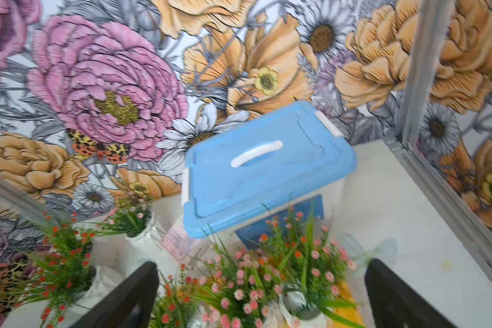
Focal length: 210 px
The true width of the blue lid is 29.5 cm.
